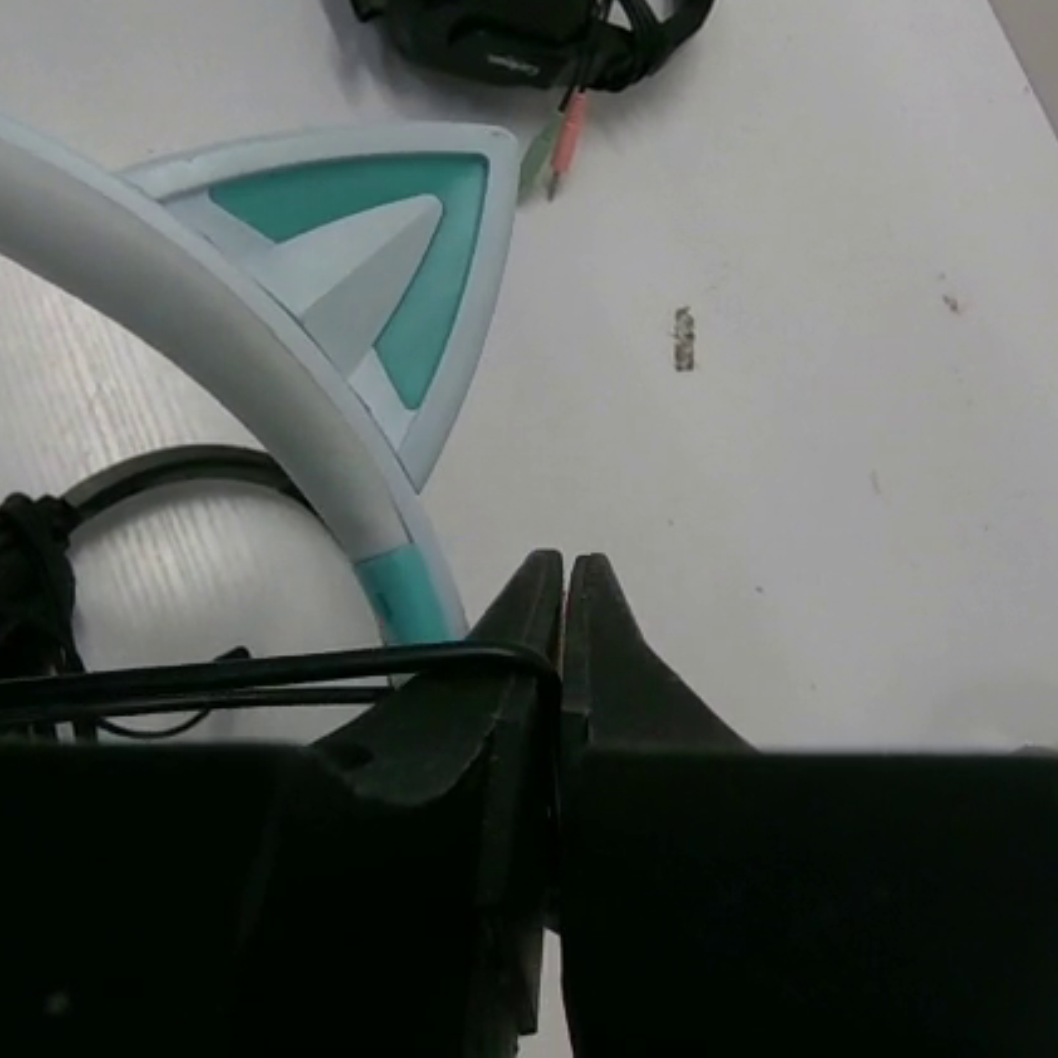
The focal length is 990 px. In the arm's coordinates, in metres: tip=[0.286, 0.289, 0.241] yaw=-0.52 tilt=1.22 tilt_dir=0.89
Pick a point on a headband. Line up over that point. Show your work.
Headband: pixel (162, 257)
Spot straight below the gripper: (330, 685)
Gap right in the picture ~ -0.061 m
Gap up in the picture ~ 0.026 m
Picture right, in the arm's axes = (cos(yaw), sin(yaw)) = (cos(-0.52), sin(-0.52)) = (0.868, -0.497)
Picture up, in the arm's axes = (-sin(yaw), cos(yaw)) = (0.497, 0.868)
Move = gap right * picture right + gap up * picture up = -0.061 * (0.868, -0.497) + 0.026 * (0.497, 0.868) = (-0.040, 0.053) m
Target = tip + move = (0.286, 0.289) + (-0.040, 0.053) = (0.246, 0.342) m
Length of the move = sqrt((-0.040)**2 + 0.053**2) = 0.066 m
Lined up to begin with (within 0.02 m)? 0.066 >= 0.02, so no
